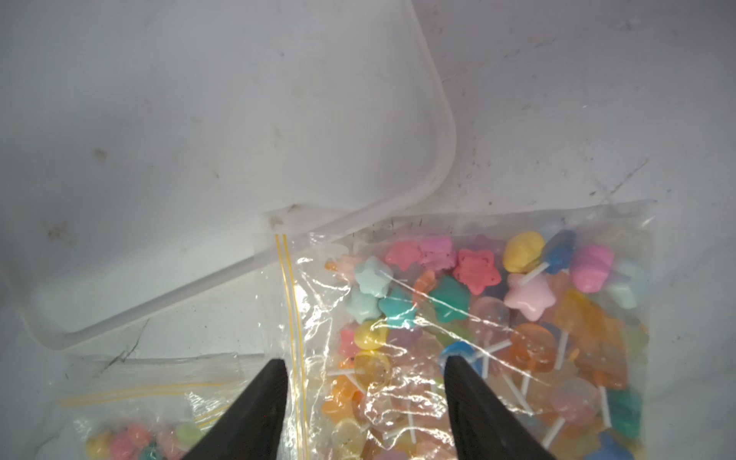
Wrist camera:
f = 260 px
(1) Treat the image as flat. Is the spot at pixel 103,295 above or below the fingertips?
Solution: Above.
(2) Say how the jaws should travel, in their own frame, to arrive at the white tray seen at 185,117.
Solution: Left: 12.7 cm, up: 7.1 cm, forward: 13.0 cm.
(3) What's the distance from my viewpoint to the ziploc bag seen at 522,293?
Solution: 14.1 cm.
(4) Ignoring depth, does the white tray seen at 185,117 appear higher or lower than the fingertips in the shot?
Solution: Higher.
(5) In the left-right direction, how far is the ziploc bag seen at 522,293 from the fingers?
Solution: Right: 8.6 cm.
